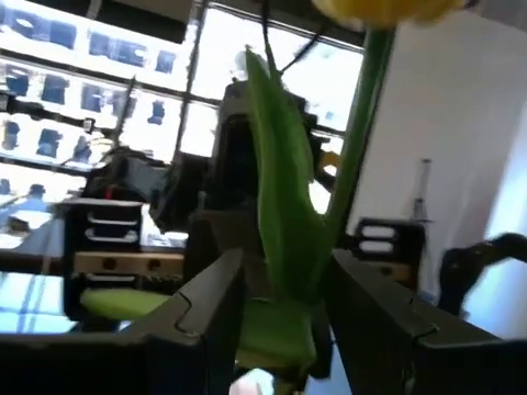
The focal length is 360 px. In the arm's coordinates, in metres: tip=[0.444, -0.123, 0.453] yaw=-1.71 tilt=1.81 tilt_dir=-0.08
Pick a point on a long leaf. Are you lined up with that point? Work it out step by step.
Long leaf: pixel (288, 252)
Going straight down, the gripper lands at: (268, 346)
Error right in the picture: about 0.000 m
Error up in the picture: about 0.004 m
Picture right, in the arm's axes = (cos(yaw), sin(yaw)) = (cos(-1.71), sin(-1.71)) = (-0.139, -0.990)
Picture up, in the arm's axes = (-sin(yaw), cos(yaw)) = (0.990, -0.139)
Move = error right * picture right + error up * picture up = 0.000 * (-0.139, -0.990) + 0.004 * (0.990, -0.139) = (0.004, -0.001) m
Target = tip + move = (0.444, -0.123) + (0.004, -0.001) = (0.448, -0.124) m
Distance to move = sqrt(0.004^2 + (-0.001)^2) = 0.004 m
Lined up (within 0.02 m)? 0.004 < 0.02, so yes
